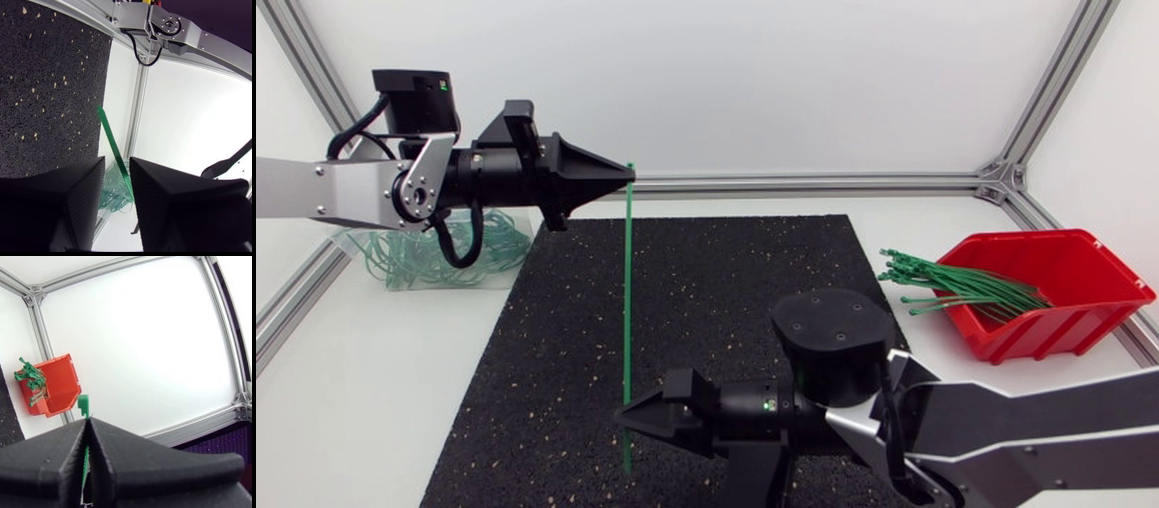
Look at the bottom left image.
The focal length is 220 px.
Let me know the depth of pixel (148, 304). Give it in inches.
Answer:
Roughly 33.0 inches from the viewpoint.
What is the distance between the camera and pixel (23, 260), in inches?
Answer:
I'd say 21.3 inches.
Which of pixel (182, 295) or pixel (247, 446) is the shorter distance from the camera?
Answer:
That's pixel (182, 295).
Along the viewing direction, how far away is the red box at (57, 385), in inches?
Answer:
Somewhere near 29.0 inches.
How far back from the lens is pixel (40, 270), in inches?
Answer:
It's roughly 25.9 inches from the lens.
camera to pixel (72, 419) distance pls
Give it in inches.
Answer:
Estimated at 33.8 inches.
